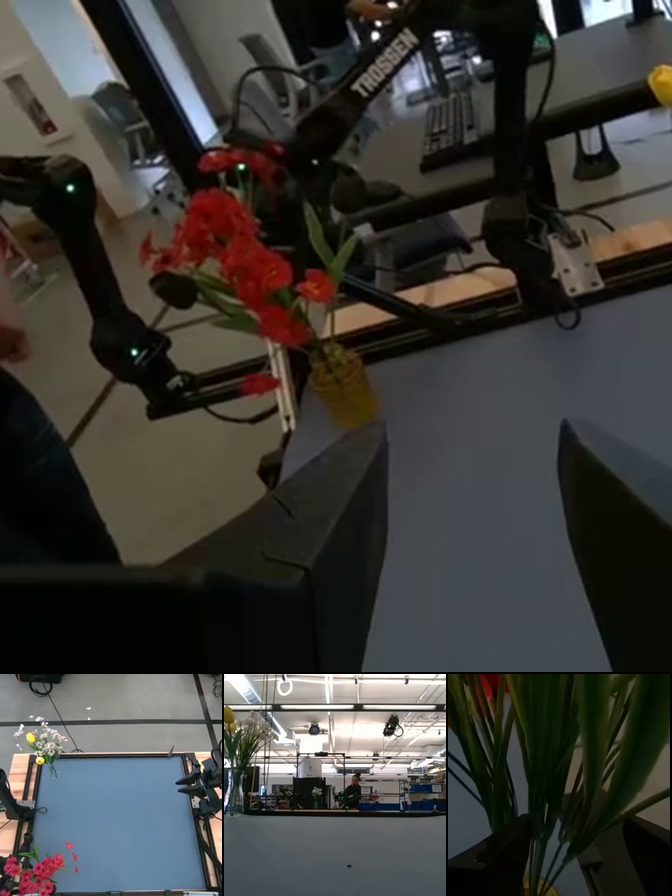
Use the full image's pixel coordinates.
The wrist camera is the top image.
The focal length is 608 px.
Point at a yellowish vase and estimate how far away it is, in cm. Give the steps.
Pixel: (342, 385)
Edge pixels: (316, 392), (366, 373)
Size in the image = √((366 - 316)² + (392 - 373)²) = 53 px
True size ≈ 6.8 cm
Distance = focal length × true size / size in the image = 608 × 6.8 / 53 = 78.0 cm
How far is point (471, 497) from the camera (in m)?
0.625
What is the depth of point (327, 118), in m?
0.720
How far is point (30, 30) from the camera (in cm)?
468.2
